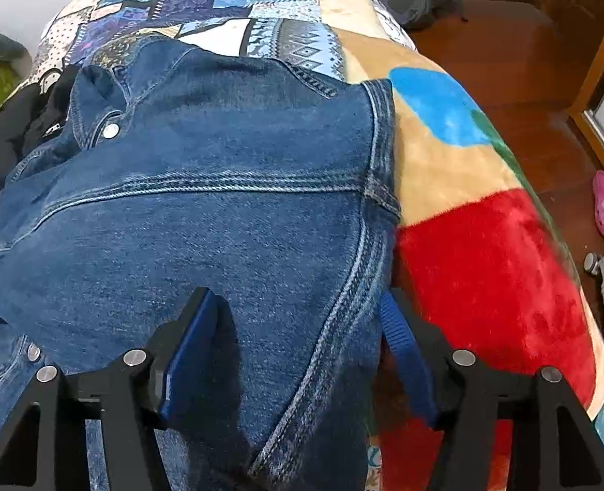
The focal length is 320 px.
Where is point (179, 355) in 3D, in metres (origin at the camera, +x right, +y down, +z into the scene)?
(-0.033, 0.030, 0.078)

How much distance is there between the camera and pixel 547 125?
814 millimetres

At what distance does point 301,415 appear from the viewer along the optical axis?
0.10 m

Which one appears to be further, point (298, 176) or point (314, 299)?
point (298, 176)

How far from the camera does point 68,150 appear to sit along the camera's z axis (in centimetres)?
26.6

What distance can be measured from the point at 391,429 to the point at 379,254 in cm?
7.8

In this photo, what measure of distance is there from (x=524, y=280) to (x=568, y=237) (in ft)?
2.69

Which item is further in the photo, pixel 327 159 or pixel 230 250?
pixel 327 159

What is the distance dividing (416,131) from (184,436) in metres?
0.22

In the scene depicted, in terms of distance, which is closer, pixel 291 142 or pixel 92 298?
pixel 92 298

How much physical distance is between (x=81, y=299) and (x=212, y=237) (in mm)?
73

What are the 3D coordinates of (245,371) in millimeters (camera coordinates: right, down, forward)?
(-20, 46, 107)

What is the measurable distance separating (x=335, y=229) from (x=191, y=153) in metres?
0.09

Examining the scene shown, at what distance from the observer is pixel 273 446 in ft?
0.30

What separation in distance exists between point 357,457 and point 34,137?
1.629 ft

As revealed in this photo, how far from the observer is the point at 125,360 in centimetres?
7.2

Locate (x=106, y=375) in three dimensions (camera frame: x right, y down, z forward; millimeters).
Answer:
(-51, 36, 68)

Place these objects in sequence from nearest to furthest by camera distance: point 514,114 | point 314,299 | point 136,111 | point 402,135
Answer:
point 314,299 → point 402,135 → point 136,111 → point 514,114

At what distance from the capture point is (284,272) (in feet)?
0.41

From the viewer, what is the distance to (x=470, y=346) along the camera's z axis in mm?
130

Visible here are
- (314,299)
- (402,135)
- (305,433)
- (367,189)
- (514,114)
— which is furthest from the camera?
(514,114)

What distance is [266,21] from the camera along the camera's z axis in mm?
265

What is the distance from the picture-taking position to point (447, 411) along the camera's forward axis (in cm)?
6.2
